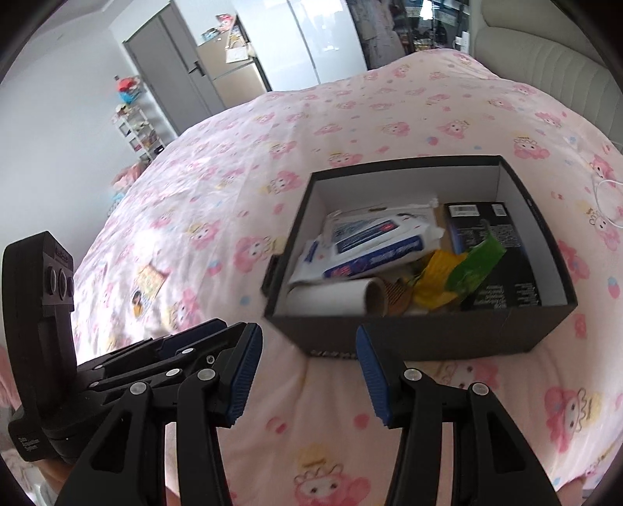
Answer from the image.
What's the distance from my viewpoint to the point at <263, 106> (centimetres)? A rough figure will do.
Along the camera's viewing axis, the point at <263, 106> is 86 centimetres out.
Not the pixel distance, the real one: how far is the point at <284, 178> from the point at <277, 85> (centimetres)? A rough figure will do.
distance from the point at <284, 178> to the point at <277, 85> is roughly 164 centimetres
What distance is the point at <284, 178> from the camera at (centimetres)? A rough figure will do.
The point at <284, 178> appears at a camera distance of 52 centimetres.
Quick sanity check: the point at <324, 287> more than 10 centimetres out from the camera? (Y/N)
Y
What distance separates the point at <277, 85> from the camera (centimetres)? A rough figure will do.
Relative to the camera, the point at <277, 85> sits at a depth of 153 centimetres.
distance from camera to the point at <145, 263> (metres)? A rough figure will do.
The depth of the point at <145, 263> is 0.48 metres.
